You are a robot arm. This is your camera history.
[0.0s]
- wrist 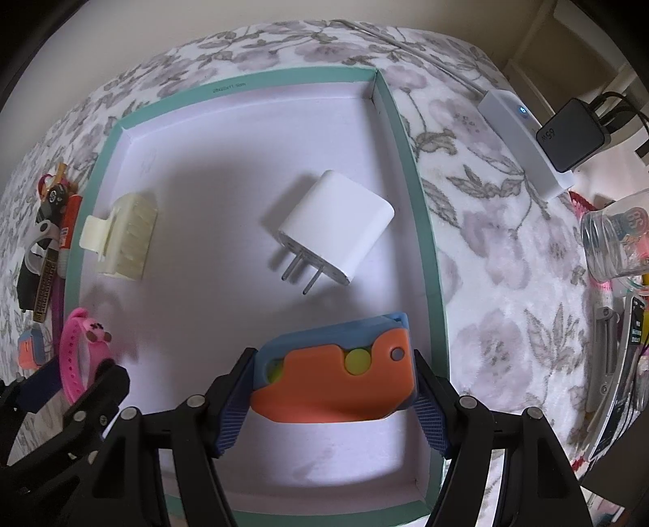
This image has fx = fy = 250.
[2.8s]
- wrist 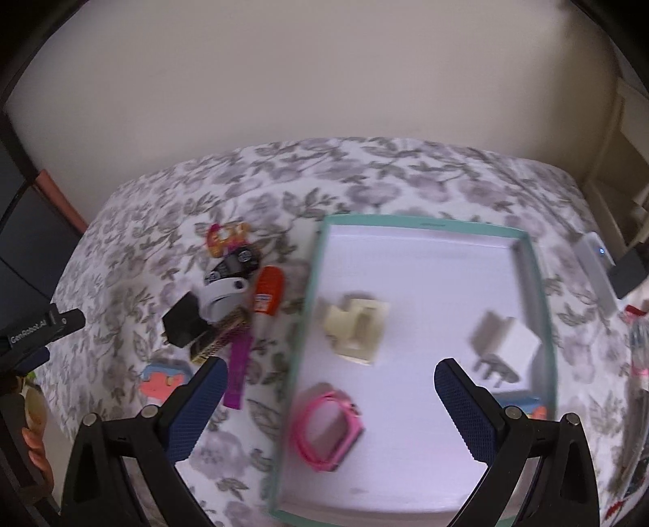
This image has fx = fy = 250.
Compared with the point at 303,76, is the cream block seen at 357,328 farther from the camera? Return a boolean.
False
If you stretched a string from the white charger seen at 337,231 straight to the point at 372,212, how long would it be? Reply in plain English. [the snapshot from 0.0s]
The actual distance between the white charger seen at 337,231 and the point at 372,212 is close to 2.0 centimetres.
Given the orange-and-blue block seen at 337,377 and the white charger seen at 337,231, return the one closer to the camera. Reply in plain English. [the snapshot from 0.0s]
Out of the orange-and-blue block seen at 337,377 and the white charger seen at 337,231, closest to the camera is the orange-and-blue block.
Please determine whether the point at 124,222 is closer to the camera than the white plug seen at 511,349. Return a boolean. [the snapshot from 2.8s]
False
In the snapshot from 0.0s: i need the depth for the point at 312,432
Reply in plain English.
The point at 312,432 lies at roughly 11.9 centimetres from the camera.
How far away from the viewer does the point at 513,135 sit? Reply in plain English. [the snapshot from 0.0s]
The point at 513,135 sits 14.9 centimetres from the camera.
